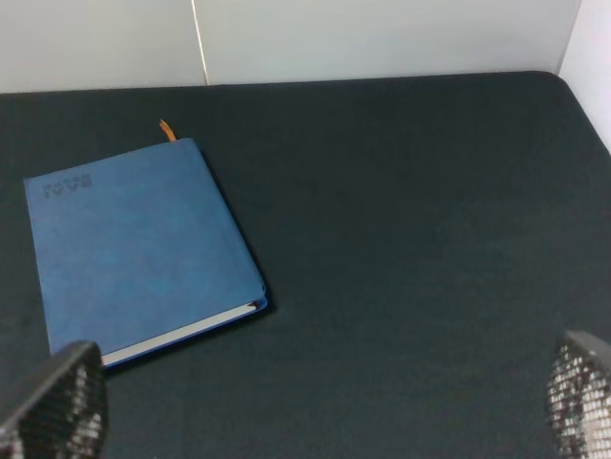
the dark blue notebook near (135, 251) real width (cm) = 15.4
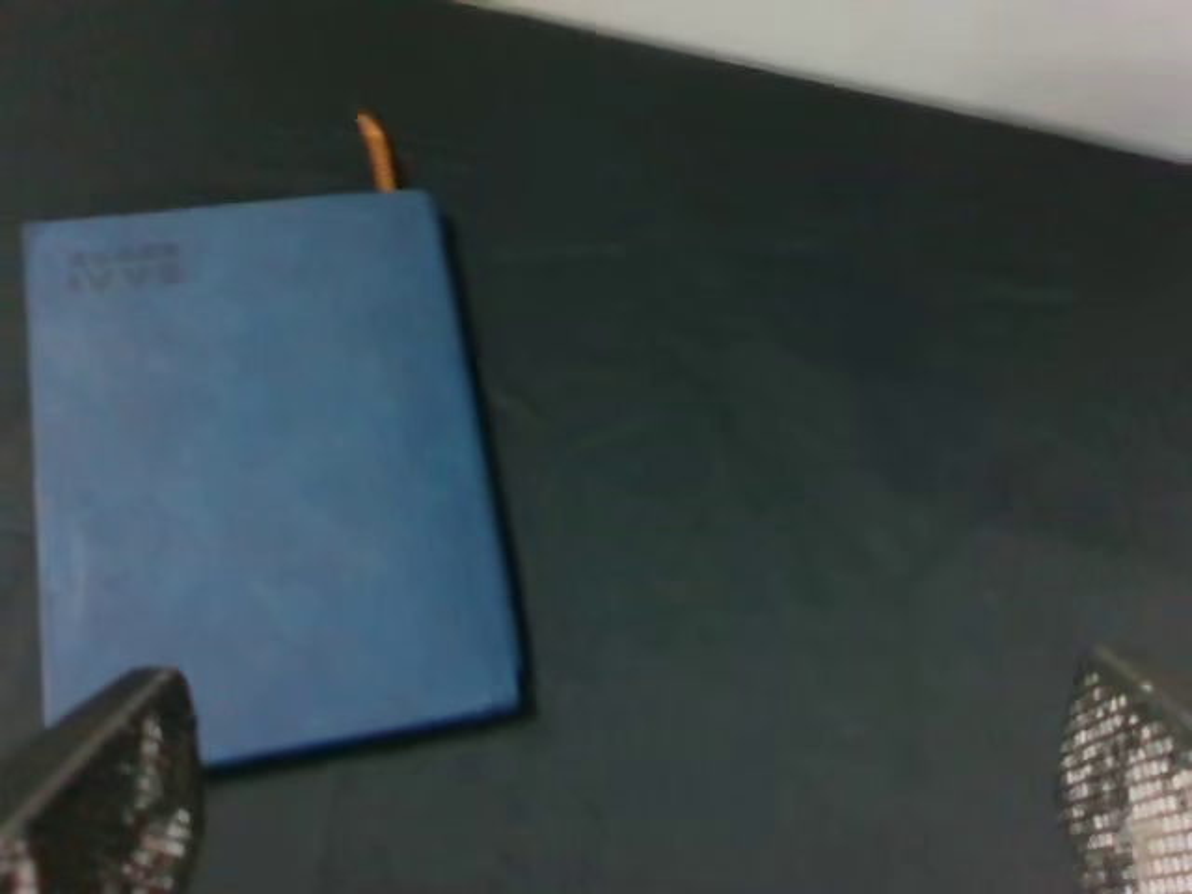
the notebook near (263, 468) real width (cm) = 16.1
